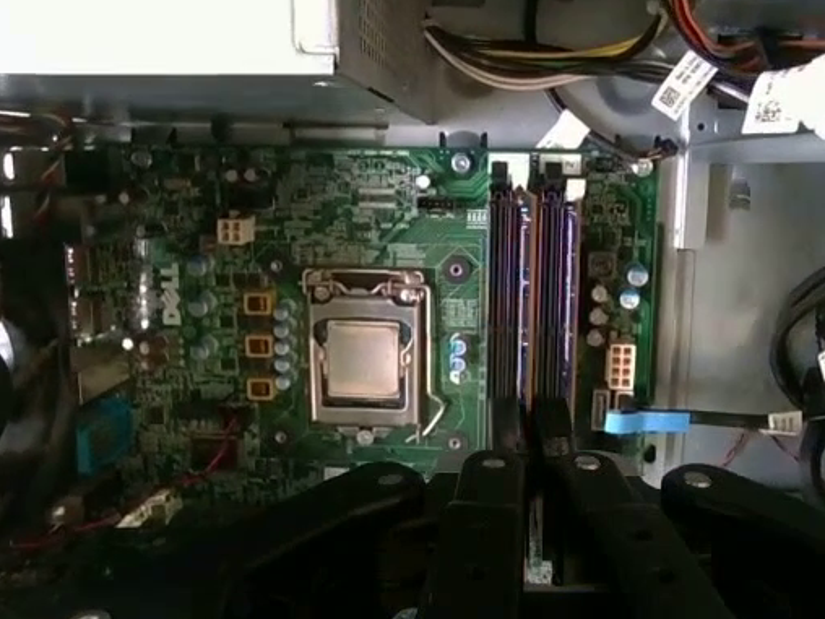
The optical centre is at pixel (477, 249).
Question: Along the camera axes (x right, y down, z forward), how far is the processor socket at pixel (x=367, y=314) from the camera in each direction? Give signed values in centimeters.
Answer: (-4.5, 2.7, 26.4)

